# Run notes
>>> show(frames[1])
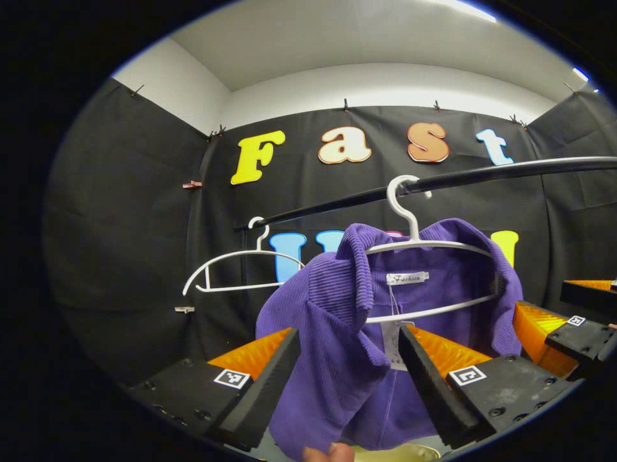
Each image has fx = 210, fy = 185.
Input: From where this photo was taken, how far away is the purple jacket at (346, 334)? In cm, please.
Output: 17.7 centimetres
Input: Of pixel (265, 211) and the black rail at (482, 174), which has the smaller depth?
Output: the black rail at (482, 174)
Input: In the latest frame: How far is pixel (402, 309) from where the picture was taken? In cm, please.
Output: 23.2 centimetres
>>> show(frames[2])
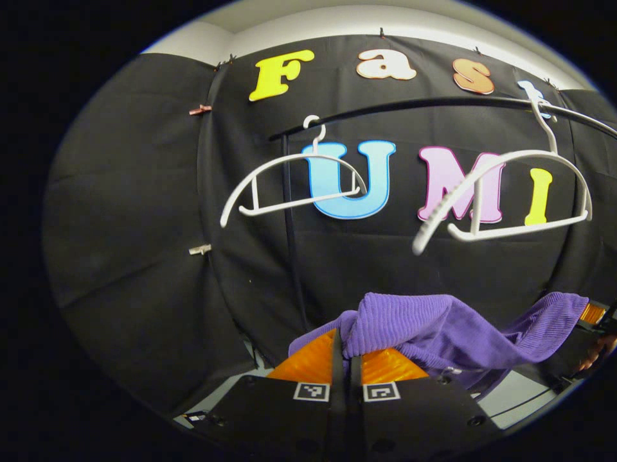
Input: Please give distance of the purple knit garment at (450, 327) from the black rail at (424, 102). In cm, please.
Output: 29.4 centimetres
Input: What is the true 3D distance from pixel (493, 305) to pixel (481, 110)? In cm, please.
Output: 90.3 centimetres
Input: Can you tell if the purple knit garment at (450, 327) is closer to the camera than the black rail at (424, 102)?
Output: yes
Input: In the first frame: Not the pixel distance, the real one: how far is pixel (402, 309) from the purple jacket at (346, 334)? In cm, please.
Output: 10.2 centimetres
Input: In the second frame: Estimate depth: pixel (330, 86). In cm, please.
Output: 58.4 centimetres
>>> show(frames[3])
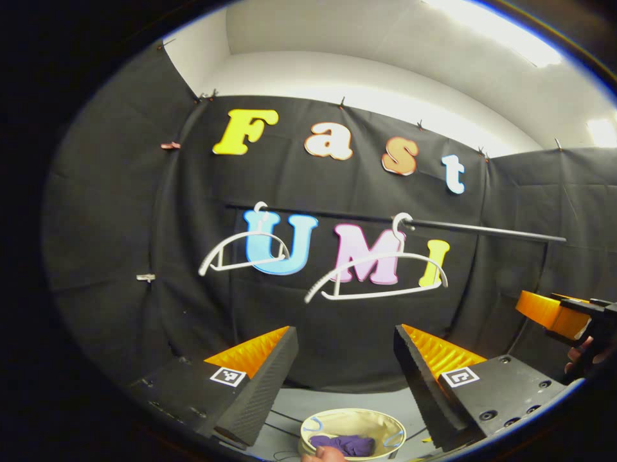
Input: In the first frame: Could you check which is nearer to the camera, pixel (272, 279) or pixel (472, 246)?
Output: pixel (472, 246)
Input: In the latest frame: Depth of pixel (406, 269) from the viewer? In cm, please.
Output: 92.2 centimetres
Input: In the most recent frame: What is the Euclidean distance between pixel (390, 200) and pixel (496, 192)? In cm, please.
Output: 77.4 centimetres
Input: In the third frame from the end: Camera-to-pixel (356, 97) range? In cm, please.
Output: 101.4 centimetres
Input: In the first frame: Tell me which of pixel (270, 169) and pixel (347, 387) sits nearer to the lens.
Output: pixel (347, 387)
